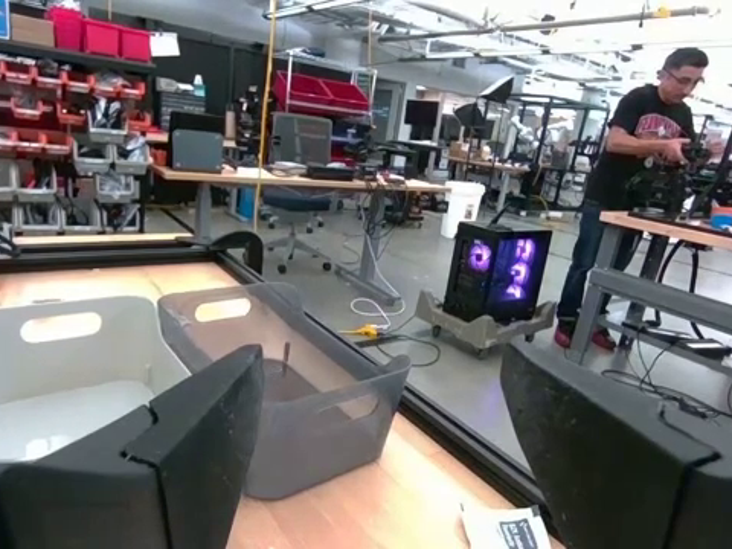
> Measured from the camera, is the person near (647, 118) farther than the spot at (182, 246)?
yes
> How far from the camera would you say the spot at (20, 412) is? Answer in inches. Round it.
14 in
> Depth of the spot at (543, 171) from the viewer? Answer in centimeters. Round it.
467 cm
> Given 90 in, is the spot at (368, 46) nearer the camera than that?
no
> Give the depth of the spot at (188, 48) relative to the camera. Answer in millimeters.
3461 mm
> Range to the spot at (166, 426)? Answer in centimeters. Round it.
7 cm
